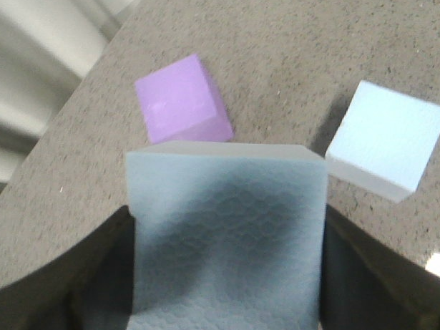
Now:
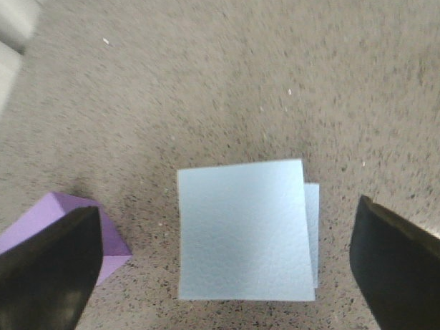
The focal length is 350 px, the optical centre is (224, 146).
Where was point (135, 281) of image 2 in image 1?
hidden
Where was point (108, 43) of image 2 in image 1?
out of view
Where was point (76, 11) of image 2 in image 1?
out of view
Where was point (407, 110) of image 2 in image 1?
out of view
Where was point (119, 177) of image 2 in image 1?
[239, 70]
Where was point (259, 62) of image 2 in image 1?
[405, 2]
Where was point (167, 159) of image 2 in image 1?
[287, 65]
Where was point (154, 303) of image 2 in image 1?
hidden
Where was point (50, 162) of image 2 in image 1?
[182, 40]
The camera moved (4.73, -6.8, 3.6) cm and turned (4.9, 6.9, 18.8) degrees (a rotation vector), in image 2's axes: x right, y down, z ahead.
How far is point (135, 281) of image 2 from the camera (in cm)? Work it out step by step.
In image 1: hidden, so can't triangulate
Estimated depth ≈ 28.4 cm
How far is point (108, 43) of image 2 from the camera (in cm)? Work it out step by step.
In image 1: out of view, so can't triangulate
Estimated depth ≈ 35.8 cm
